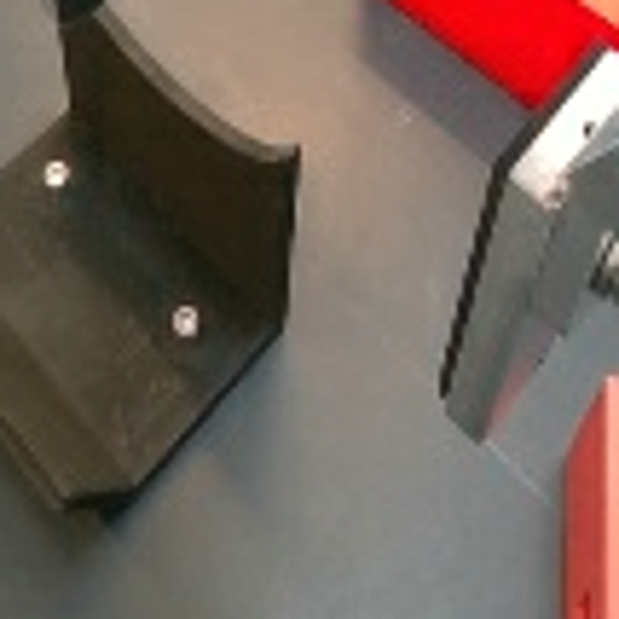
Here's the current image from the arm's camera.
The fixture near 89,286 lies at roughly 33.7 centimeters from the camera.
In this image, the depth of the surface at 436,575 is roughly 30.7 centimeters.
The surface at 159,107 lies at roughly 32.2 centimeters from the camera.
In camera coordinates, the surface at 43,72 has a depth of 39.4 centimeters.
